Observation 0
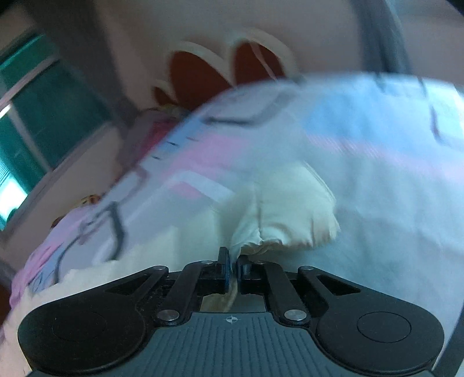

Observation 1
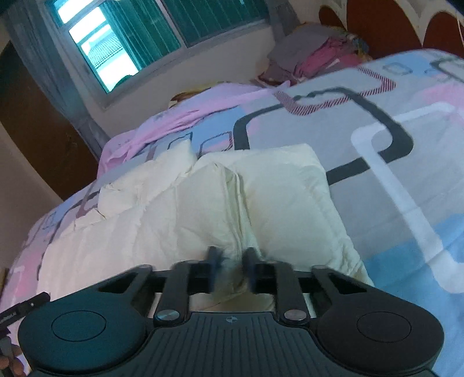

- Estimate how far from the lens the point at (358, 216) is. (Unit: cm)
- 19.3 cm.
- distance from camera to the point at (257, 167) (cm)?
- 19.7 cm.
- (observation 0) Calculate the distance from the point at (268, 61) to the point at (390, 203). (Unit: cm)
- 80.7 cm.
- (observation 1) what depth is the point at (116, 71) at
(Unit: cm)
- 141.7 cm.
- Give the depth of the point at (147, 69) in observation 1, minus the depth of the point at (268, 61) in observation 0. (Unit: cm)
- 68.2 cm.
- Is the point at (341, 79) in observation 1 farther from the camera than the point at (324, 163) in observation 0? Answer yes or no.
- Yes.
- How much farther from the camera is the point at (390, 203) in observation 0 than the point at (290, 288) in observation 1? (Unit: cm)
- 10.1 cm.
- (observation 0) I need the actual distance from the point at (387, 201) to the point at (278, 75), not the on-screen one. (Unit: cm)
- 77.7 cm.
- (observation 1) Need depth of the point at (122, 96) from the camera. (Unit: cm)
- 151.5 cm.
